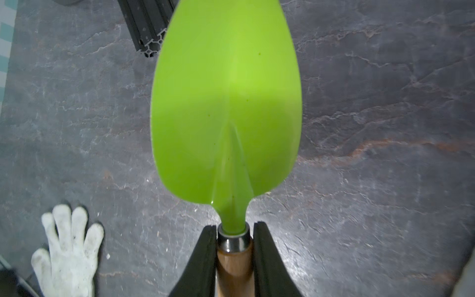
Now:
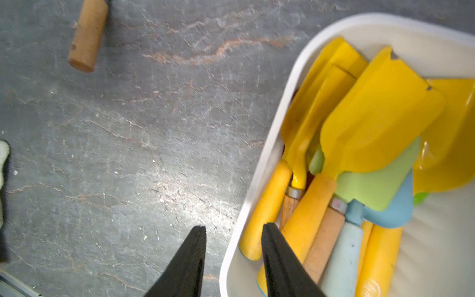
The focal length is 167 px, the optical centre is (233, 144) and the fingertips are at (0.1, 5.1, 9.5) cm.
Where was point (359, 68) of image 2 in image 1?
out of view
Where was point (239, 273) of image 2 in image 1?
out of view
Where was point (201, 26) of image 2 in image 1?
[329, 122]
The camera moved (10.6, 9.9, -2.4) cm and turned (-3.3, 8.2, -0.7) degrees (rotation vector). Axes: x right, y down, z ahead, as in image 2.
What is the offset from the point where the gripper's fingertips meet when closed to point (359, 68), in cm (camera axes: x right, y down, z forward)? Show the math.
Match in image 1: out of view, so can't triangulate
Depth ≈ 13.2 cm
Right of the camera ≈ 10.0 cm
Down from the camera ≈ -5.6 cm
From the fingertips = (right, down, depth) - fingertips = (10.0, -5.6, 13.2) - (0.1, 5.1, 9.5) = (9.9, -10.7, 3.7) cm
Between the fingers? no
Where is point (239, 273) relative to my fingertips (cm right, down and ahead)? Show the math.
Match in image 1: out of view, so can't triangulate
Depth ≈ 14.9 cm
Right of the camera ≈ 0.5 cm
Down from the camera ≈ 10.8 cm
From the fingertips = (right, down, depth) - fingertips = (0.5, 10.8, 14.9) - (0.1, 5.1, 9.5) = (0.4, 5.7, 5.4) cm
Between the fingers? no
